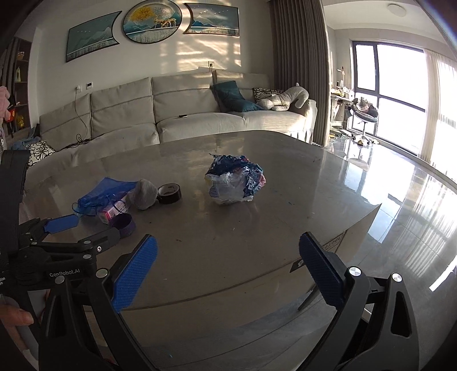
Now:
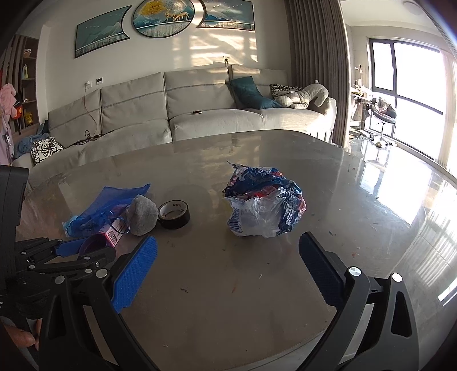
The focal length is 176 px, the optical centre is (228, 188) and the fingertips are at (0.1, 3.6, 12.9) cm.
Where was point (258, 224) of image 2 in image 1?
[230, 190]
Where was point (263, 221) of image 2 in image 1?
[233, 188]
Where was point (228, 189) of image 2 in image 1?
[209, 172]
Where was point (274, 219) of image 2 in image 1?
[240, 186]
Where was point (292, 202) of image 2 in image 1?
[253, 175]
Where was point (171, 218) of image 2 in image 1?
[167, 194]
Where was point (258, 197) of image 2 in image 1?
[229, 173]
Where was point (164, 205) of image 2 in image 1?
[161, 187]
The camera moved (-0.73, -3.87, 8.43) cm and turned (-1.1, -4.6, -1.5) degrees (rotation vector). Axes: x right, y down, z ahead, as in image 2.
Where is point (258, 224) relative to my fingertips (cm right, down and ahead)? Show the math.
Same point in image 1: (230, 190)
Lens distortion: small
Without the rotation = (230, 190) rotated by (1.1, 4.6, 1.5) degrees = (244, 187)
Parallax in y = 187 − 224 = -37 px
Pixels from centre = 187 − 188 = -1 px
Depth = (focal length × move down − pixels from centre × move ahead) ÷ parallax = (176 × (-3.87) − (-1) × 8.43) ÷ (-37) = (-681.12 − (-8.43)) ÷ (-37) = -672.69 ÷ (-37) = 18.2 cm
Right of the camera ≈ 3.3 cm
Down from the camera ≈ 3.8 cm
From the fingertips = (right, down, depth) − fingertips = (3.3, 3.8, 18.2) − (0.1, 3.6, 12.9) = (3.2, 0.2, 5.3) cm
Between the fingers? no
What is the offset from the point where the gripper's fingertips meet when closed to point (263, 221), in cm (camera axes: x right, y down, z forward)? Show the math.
Same point in image 1: (233, 188)
Lens distortion: small
Without the rotation = (233, 188) rotated by (1.1, 4.6, 1.5) degrees = (247, 185)
Parallax in y = 185 − 221 = -36 px
Pixels from centre = 185 − 188 = -3 px
Depth = (focal length × move down − pixels from centre × move ahead) ÷ parallax = (176 × (-3.87) − (-3) × 8.43) ÷ (-36) = (-681.12 − (-25.29)) ÷ (-36) = -655.83 ÷ (-36) = 18.2 cm
Right of the camera ≈ 3.8 cm
Down from the camera ≈ 3.5 cm
From the fingertips = (right, down, depth) − fingertips = (3.8, 3.5, 18.2) − (0.1, 3.6, 12.9) = (3.7, -0.1, 5.3) cm
Between the fingers? no
